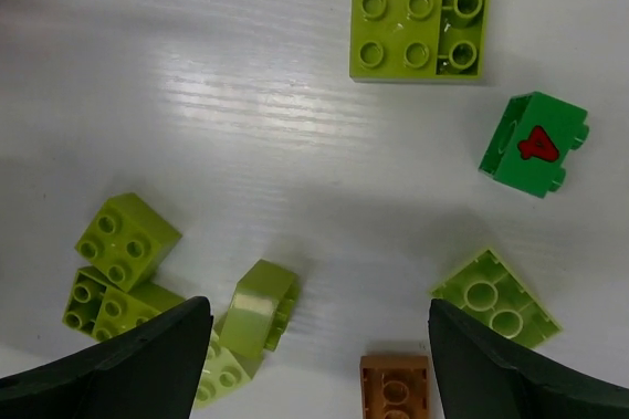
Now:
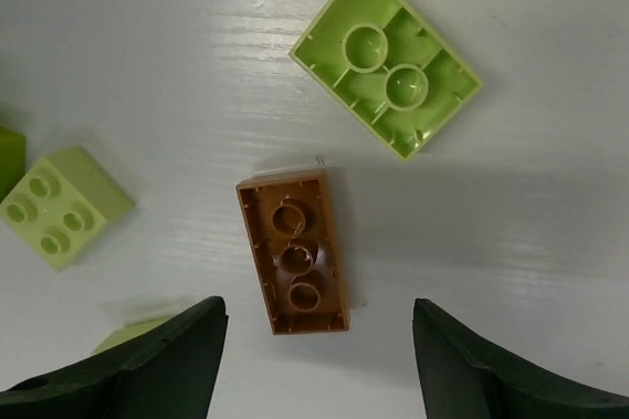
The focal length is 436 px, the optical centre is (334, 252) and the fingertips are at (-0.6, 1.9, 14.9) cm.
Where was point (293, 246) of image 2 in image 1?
[396, 410]
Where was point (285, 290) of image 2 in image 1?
out of view
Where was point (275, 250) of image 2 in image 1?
[381, 411]
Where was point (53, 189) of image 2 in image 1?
[216, 354]
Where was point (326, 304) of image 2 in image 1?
out of view
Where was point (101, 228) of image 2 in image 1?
[243, 382]
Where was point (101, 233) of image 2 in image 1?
[240, 385]
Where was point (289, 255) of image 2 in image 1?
[390, 417]
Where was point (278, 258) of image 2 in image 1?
[381, 417]
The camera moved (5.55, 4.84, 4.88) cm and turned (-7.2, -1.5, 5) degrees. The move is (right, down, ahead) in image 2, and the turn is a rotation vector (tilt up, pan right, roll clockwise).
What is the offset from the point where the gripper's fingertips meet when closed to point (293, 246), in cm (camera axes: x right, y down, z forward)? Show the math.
Same point in image 1: (396, 410)
Lens distortion: small
Without the rotation = (396, 410) rotated by (7.2, 1.5, -5) degrees = (416, 345)
Parallax in x = 416 - 293 = 123 px
Pixels from centre = 416 - 334 = 82 px
Depth = (focal length * move right - pixels from centre * move ahead) / parallax = (436 * 5.55 - 82 * 4.88) / 123 = (2419.8 - 400.16) / 123 = 2019.64 / 123 = 16.4 cm
Right of the camera = (x - centre x) * depth / focal length = (293 - 334) * 16.4 / 436 = -1.5 cm
Down from the camera = (y - centre y) * depth / focal length = (246 - 252) * 16.4 / 436 = -0.2 cm
Offset = (right, down, depth) - fingertips = (-1.5, -0.2, 16.4) - (-0.6, 1.9, 14.9) = (-0.9, -2.1, 1.5) cm
Would the fingertips close on that exact spot? no
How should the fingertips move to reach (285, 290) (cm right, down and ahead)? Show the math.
Same point in image 1: out of view, so can't triangulate
Estimated depth: about 17.4 cm
Right of the camera = (x - centre x) * depth / focal length = (285 - 334) * 17.4 / 436 = -2.0 cm
Down from the camera = (y - centre y) * depth / focal length = (290 - 252) * 17.4 / 436 = 1.5 cm
Offset = (right, down, depth) - fingertips = (-2.0, 1.5, 17.4) - (-0.6, 1.9, 14.9) = (-1.4, -0.4, 2.5) cm
Would the fingertips close on that exact spot? no
